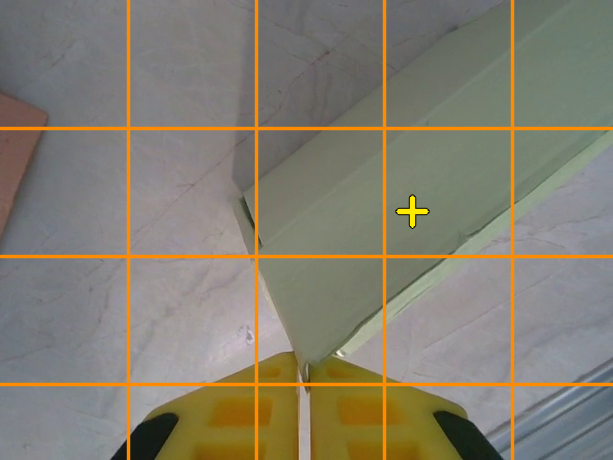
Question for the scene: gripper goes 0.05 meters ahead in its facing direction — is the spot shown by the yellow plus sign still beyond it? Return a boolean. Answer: false
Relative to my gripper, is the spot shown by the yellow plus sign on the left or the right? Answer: right
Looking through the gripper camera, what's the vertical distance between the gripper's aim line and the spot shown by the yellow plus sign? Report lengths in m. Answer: 0.036 meters up
